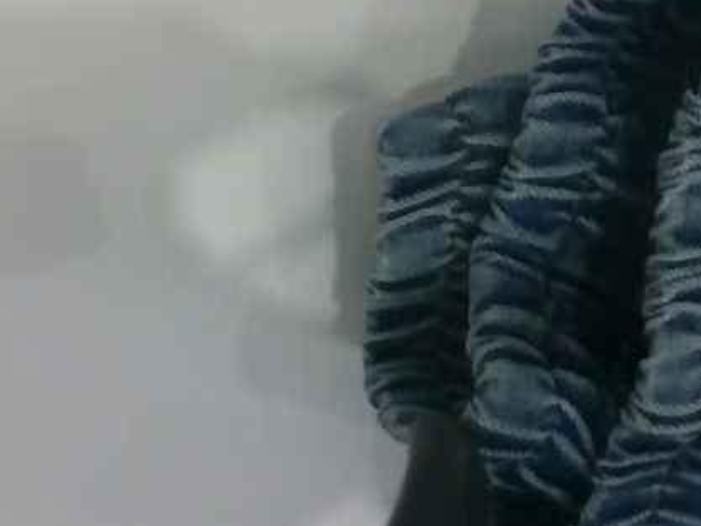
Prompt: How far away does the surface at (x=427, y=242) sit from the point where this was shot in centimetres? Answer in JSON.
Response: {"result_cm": 21.5}

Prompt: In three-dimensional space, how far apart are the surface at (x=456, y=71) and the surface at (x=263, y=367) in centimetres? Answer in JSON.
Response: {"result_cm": 8.1}

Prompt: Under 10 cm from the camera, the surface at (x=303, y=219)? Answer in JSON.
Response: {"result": false}

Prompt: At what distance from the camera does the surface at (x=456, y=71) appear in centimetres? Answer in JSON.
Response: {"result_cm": 23.8}

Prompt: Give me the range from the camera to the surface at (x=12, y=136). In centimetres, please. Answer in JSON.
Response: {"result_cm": 21.2}

